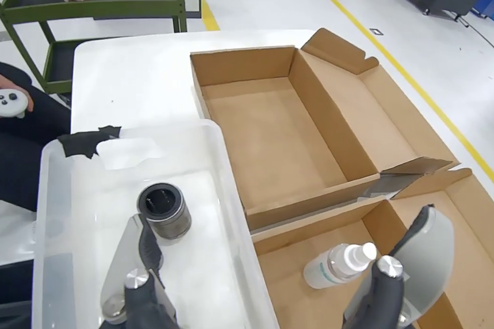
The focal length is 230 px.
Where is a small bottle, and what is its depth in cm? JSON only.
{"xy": [339, 265], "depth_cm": 22.5}
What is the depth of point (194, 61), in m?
0.40
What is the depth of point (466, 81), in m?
1.89
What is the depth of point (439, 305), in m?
0.28
